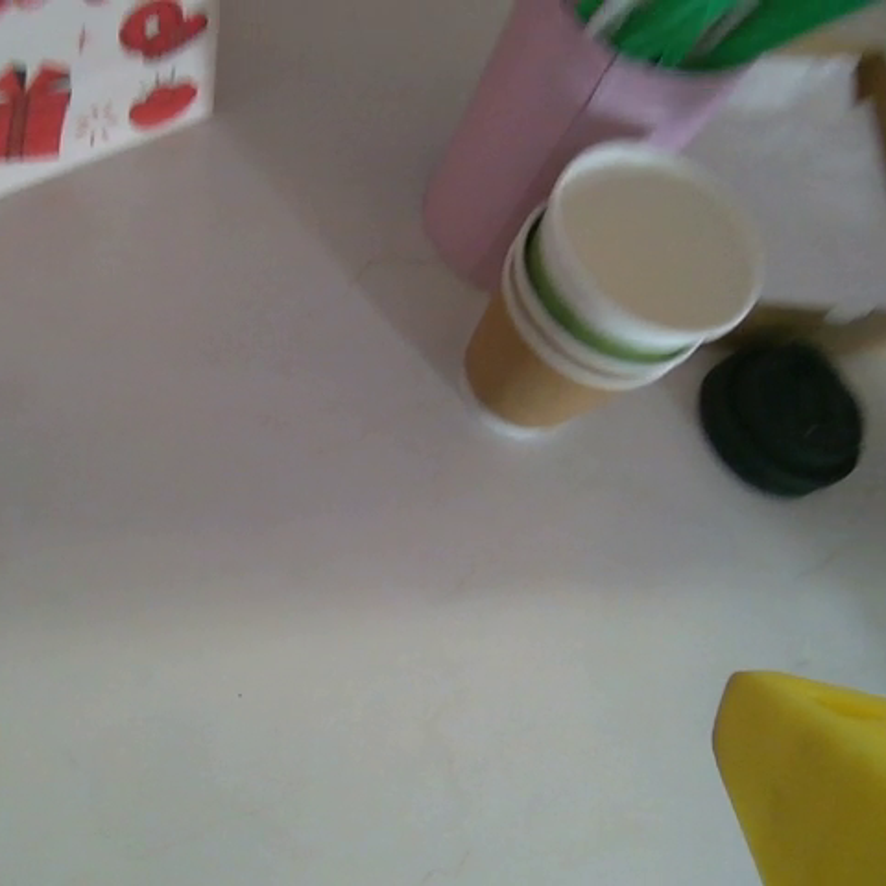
Question: Check whether the black lid measures more than 10 centimetres from side to side. Return JSON.
Answer: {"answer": false}

